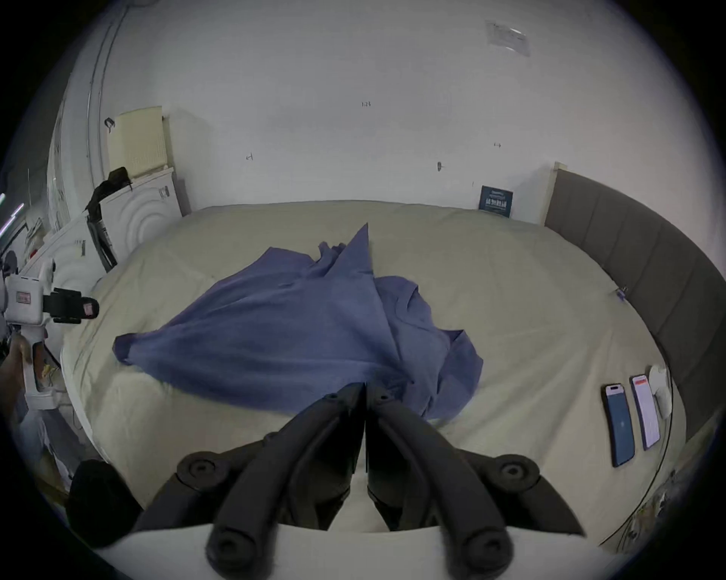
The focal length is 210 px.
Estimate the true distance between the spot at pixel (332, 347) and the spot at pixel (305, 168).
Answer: Taking depth into account, the spot at pixel (332, 347) and the spot at pixel (305, 168) are 98.6 cm apart.
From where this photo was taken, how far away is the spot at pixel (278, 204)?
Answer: The picture puts the spot at pixel (278, 204) at a depth of 95.6 cm.
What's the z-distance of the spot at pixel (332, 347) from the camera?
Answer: Measured from the camera, the spot at pixel (332, 347) is 25.7 cm away.
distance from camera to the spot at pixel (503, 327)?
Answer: As far as I can tell, the spot at pixel (503, 327) is 30.1 cm from the camera.
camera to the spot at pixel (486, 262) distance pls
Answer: The scene depth at the spot at pixel (486, 262) is 45.9 cm.
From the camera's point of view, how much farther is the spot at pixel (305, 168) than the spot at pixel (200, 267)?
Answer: Measured from the camera, the spot at pixel (305, 168) sits behind the spot at pixel (200, 267) by 46.6 cm.
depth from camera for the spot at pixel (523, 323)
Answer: The z-distance from the camera to the spot at pixel (523, 323) is 30.4 cm.
